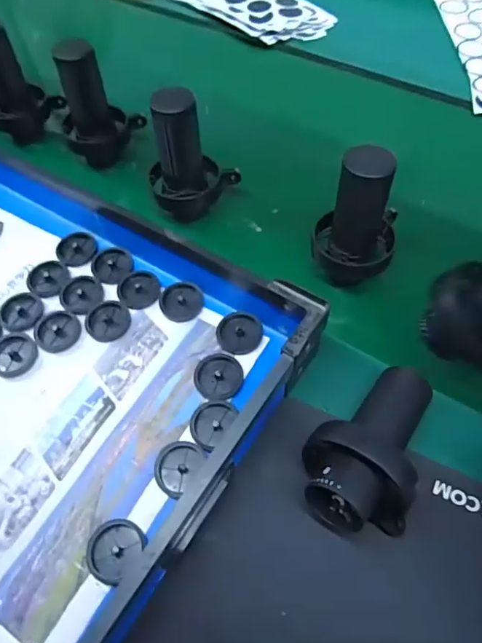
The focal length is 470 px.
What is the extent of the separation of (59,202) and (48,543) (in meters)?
0.421

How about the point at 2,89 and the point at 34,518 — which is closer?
the point at 34,518

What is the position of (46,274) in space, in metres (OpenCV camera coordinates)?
(-0.248, -0.059, 0.600)

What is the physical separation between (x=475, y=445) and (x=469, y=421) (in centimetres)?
2.5

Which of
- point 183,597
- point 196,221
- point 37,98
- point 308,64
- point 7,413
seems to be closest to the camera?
point 183,597

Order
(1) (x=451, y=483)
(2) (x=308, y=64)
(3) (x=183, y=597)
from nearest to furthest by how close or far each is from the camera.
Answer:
1. (3) (x=183, y=597)
2. (1) (x=451, y=483)
3. (2) (x=308, y=64)

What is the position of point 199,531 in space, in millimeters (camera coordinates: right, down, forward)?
(-39, 198, 435)

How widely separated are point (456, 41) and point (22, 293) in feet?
2.765

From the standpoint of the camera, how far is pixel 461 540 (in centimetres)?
42.9

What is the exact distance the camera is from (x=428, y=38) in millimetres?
859

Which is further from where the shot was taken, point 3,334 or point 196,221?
point 196,221

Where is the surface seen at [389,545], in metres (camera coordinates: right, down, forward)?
(0.137, 0.208, 0.427)

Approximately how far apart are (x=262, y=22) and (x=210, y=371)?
2.299ft

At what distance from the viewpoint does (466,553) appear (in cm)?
42.4

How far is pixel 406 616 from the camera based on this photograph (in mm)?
400

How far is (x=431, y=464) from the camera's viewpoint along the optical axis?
45.9cm

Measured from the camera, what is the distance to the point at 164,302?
1.865ft

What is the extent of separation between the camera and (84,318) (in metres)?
0.565

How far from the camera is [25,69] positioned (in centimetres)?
134.0

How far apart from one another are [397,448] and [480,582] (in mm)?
151

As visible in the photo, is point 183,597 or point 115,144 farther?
point 115,144

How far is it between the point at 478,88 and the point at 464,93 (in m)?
0.024

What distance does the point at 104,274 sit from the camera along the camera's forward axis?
595mm
